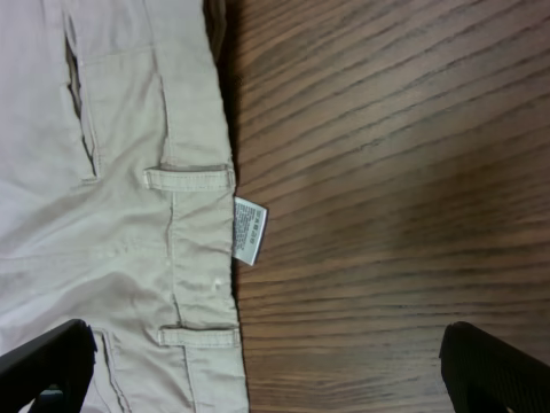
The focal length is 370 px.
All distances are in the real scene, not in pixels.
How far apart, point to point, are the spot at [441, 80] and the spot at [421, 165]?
~4.0 centimetres
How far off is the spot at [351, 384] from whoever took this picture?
~21.9 centimetres
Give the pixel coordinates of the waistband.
[203, 138]
